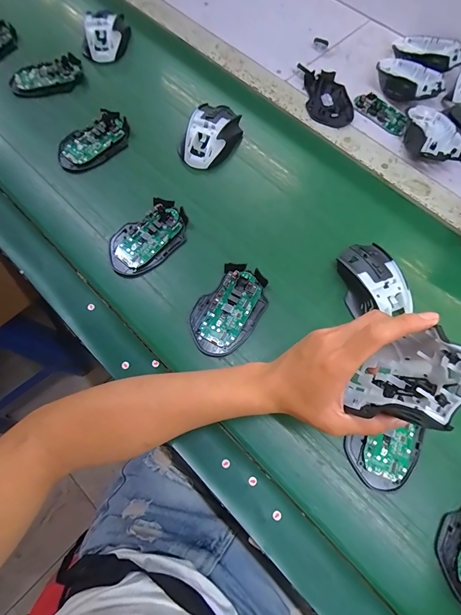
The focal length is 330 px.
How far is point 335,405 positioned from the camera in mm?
274

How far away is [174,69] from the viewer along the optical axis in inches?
21.44

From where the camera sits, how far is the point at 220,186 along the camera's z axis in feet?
1.54

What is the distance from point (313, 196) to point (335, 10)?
1.429 ft

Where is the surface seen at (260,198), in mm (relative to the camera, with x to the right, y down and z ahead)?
(43, -155, 465)

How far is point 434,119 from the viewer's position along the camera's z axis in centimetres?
49.9

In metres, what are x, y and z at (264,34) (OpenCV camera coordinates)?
(0.061, -0.491, 0.588)

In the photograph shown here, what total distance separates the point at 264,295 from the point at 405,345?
17.2 cm

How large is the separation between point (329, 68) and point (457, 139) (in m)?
0.24

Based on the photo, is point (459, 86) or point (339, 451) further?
point (459, 86)

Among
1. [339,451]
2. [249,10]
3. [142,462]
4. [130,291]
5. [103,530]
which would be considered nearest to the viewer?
[339,451]

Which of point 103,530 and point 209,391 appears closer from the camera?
point 209,391

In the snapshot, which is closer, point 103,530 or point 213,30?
point 103,530

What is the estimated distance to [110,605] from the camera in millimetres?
372

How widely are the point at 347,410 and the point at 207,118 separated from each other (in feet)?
1.39

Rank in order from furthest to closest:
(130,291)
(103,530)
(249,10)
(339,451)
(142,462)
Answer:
(249,10) → (142,462) → (103,530) → (130,291) → (339,451)

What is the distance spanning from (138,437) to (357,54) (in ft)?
2.28

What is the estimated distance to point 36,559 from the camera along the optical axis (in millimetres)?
897

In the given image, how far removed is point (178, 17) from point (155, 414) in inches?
27.45

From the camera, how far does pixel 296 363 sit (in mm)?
292

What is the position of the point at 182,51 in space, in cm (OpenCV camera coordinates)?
(-8.3, -44.7, 57.2)

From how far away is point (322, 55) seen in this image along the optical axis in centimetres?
57.3

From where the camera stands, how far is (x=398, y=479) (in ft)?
1.09
